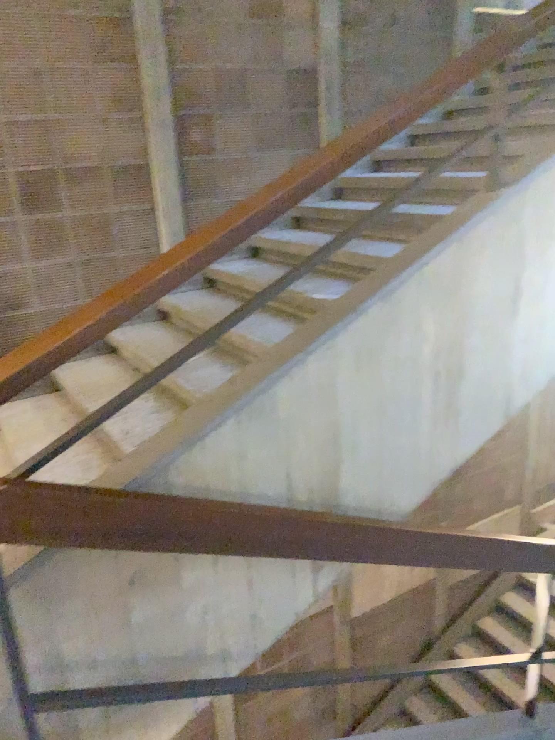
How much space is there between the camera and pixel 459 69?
170cm

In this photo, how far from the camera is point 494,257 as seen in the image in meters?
1.89

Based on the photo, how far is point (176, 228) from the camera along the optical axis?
3.82m

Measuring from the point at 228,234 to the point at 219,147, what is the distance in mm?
2665

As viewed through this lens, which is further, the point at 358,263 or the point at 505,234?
the point at 358,263

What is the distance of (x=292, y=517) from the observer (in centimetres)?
158

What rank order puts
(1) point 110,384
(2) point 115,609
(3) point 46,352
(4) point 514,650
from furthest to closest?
(1) point 110,384
(4) point 514,650
(2) point 115,609
(3) point 46,352

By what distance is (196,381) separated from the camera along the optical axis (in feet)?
8.41

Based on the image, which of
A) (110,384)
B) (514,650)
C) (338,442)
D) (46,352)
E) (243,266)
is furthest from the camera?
(243,266)

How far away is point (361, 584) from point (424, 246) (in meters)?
1.12

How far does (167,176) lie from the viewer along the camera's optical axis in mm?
3688

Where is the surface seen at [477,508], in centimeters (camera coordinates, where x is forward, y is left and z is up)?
(218, -71, -52)

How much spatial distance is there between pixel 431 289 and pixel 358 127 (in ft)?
1.70

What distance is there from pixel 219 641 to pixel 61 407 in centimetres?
181

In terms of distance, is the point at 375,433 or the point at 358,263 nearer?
the point at 375,433

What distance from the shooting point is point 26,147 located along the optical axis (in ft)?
10.7

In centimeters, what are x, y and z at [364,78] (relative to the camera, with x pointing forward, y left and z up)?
(423, -61, 196)

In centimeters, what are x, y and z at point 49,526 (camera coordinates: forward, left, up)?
(122, 45, -33)

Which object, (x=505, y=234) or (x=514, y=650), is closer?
(x=505, y=234)

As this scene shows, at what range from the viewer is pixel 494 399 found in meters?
2.10

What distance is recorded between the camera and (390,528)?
1.78 metres

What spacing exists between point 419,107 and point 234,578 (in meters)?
1.38

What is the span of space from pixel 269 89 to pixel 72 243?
1.57m
